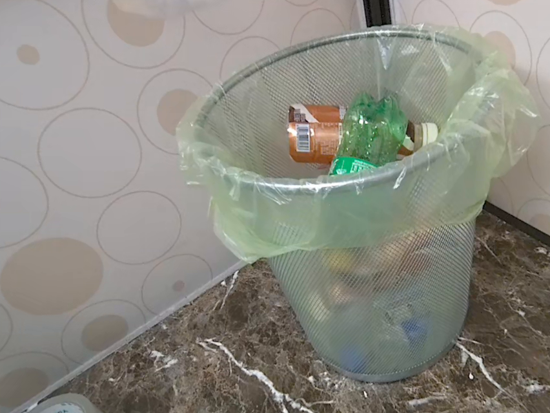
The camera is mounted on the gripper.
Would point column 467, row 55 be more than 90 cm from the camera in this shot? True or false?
false
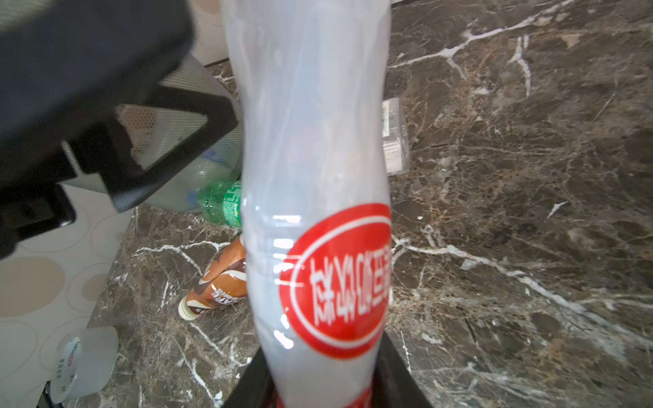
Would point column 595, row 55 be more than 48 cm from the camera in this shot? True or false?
false
